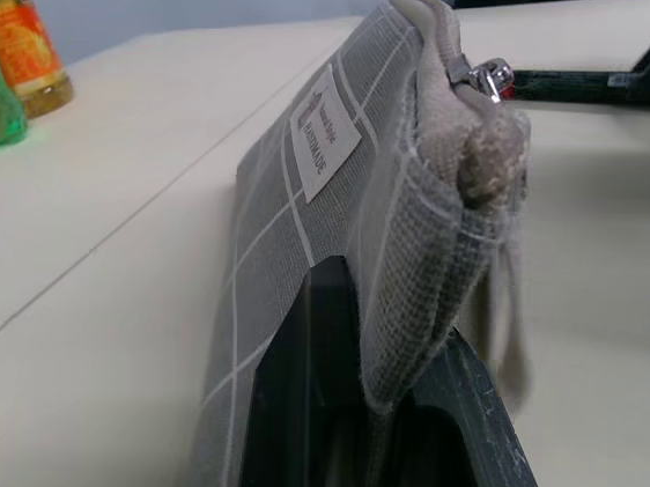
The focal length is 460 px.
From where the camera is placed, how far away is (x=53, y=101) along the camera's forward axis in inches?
17.67

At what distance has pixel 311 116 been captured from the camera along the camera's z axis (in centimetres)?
15.4

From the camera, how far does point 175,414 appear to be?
139 millimetres

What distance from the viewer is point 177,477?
0.124 metres

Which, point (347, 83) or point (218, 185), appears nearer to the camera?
point (347, 83)

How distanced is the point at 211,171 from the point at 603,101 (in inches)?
9.59

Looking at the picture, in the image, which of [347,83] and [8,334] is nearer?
[347,83]

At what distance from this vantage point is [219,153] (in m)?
0.303

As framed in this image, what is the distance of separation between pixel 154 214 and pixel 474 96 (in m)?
0.216

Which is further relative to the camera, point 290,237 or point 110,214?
point 110,214

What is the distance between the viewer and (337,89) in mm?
145

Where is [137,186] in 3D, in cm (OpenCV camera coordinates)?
(-11.8, -3.6, 28.1)

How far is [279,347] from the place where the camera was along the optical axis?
0.066 meters

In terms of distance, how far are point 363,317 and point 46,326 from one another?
0.177m

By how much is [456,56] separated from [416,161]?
4.2cm

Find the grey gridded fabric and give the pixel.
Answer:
(323, 253)

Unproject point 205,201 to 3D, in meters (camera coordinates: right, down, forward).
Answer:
(-0.067, -0.023, 0.253)

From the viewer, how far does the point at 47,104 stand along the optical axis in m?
0.445
